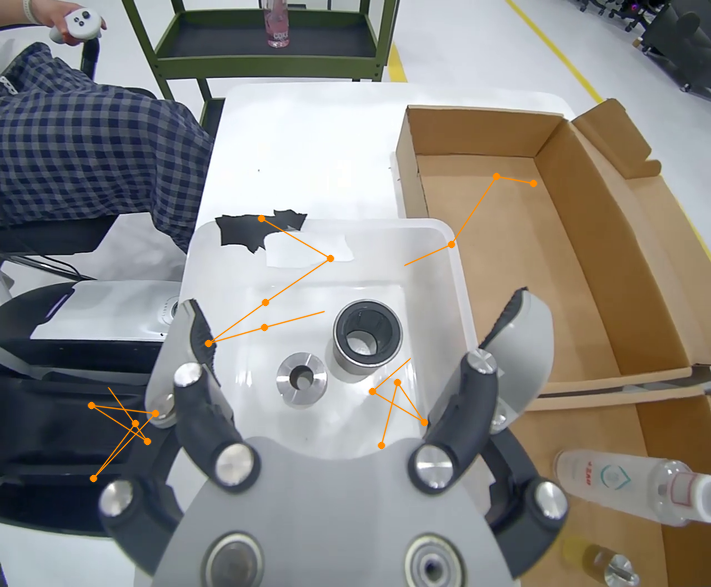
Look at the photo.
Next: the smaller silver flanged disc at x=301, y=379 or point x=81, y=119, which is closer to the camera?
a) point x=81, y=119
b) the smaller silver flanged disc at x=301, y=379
b) the smaller silver flanged disc at x=301, y=379
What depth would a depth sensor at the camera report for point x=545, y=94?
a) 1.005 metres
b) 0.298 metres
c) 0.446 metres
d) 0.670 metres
c) 0.446 metres
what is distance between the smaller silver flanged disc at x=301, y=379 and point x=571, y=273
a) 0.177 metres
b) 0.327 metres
b) 0.327 metres
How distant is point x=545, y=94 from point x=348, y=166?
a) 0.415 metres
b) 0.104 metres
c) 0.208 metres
a) 0.415 metres
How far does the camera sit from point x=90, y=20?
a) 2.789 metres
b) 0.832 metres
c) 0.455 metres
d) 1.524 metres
c) 0.455 metres
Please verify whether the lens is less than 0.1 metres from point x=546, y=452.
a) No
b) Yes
a) No
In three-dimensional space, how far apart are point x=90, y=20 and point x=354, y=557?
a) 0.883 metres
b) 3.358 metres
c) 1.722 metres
a) 0.883 metres
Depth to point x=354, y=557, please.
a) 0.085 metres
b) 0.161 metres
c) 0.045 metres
c) 0.045 metres
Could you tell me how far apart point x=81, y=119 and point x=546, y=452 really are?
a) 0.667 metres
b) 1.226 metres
a) 0.667 metres
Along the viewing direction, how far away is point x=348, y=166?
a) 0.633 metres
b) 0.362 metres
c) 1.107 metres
b) 0.362 metres
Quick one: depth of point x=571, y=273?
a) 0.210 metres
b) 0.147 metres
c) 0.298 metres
c) 0.298 metres
